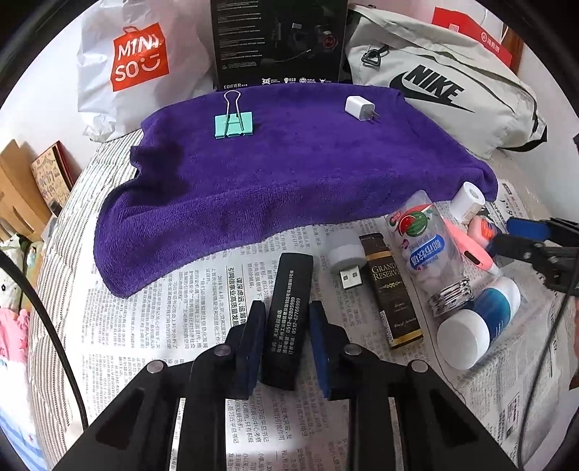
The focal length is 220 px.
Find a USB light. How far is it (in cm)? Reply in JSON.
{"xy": [346, 259], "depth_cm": 12.3}
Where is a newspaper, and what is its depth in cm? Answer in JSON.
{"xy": [202, 289], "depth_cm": 13.2}
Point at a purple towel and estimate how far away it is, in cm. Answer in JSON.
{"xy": [290, 174], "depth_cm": 17.9}
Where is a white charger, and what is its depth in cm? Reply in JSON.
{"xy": [358, 108], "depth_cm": 22.9}
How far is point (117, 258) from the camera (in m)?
0.114
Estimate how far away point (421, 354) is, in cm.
10.7
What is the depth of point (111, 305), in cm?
12.0
